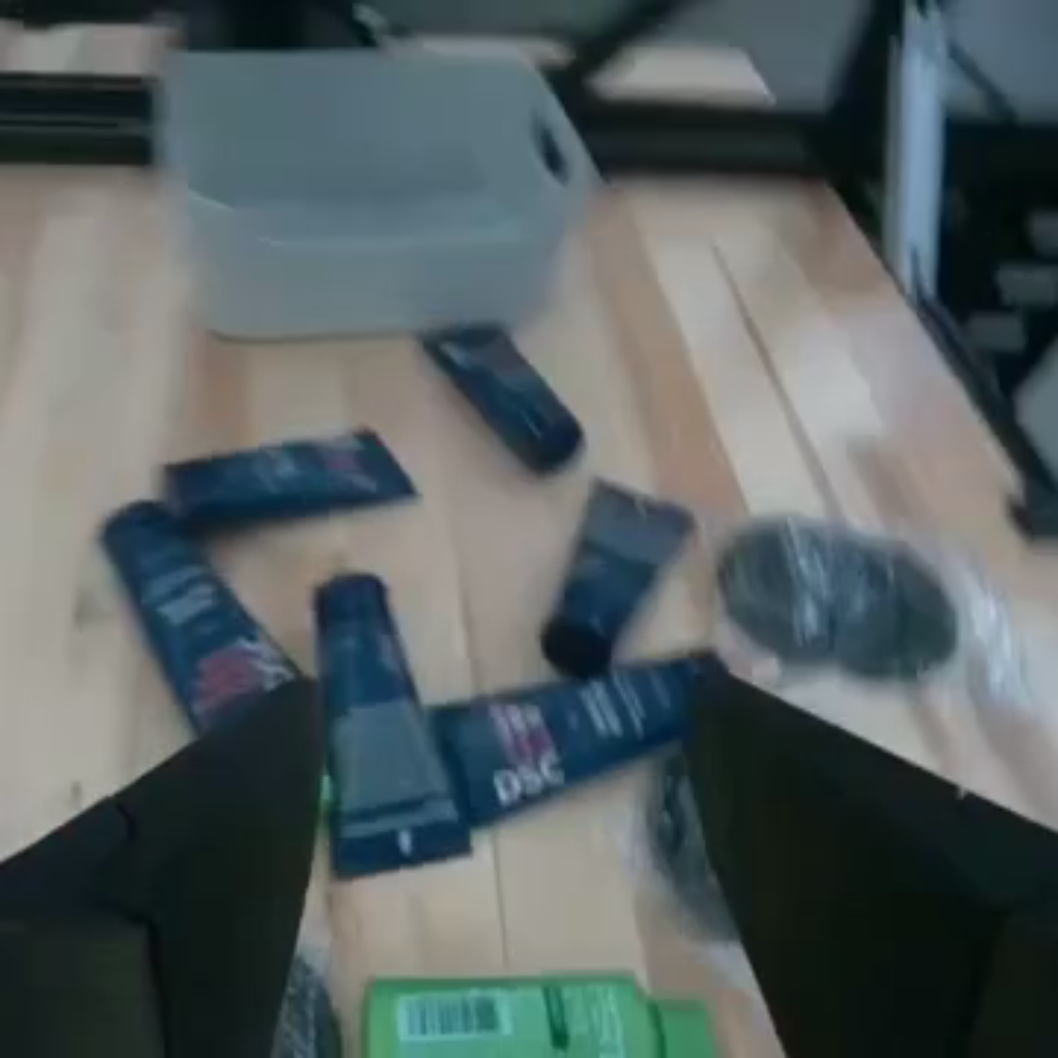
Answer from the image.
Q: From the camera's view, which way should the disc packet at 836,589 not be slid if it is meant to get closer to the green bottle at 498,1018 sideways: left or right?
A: Right.
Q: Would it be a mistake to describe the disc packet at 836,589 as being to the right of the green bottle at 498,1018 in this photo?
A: No.
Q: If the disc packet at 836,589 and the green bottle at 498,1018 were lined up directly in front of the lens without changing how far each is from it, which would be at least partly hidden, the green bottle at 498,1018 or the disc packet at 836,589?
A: The disc packet.
